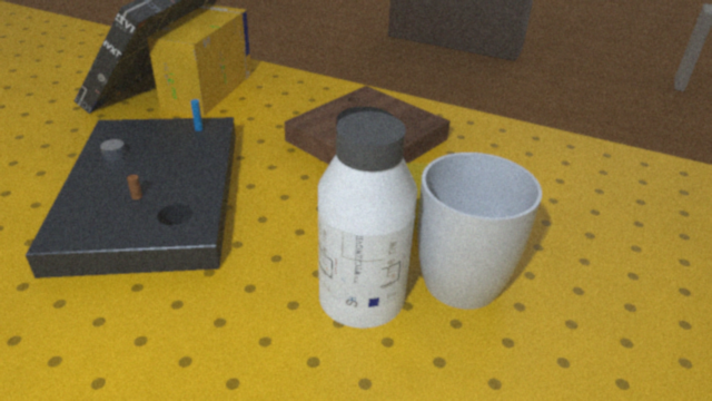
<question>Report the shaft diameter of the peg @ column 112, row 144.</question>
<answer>0.6 in.</answer>
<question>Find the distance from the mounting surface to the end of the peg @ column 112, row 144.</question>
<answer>0.3 in.</answer>
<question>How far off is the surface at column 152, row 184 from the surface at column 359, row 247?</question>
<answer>6.4 in.</answer>
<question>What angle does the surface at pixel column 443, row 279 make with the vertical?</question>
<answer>10 degrees.</answer>
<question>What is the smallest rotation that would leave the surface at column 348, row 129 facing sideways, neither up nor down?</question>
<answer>90 degrees.</answer>
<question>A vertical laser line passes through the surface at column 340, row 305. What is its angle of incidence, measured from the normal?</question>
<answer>89 degrees.</answer>
